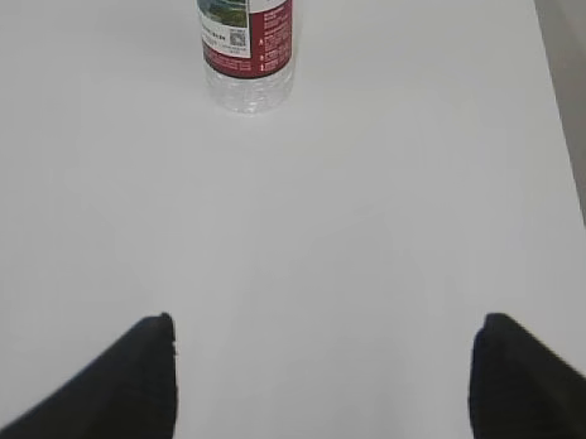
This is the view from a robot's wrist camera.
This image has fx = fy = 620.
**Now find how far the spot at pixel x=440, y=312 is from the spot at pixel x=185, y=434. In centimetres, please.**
15.4 centimetres.

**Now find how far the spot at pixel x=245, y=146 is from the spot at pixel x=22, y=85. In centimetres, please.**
17.3 centimetres.

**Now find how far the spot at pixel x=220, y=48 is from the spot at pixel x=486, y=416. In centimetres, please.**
35.2 centimetres.

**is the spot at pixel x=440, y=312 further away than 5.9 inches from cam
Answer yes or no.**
Yes.

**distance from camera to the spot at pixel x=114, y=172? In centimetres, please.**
41.8 centimetres.

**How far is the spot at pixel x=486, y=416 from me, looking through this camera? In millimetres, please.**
106 millimetres.

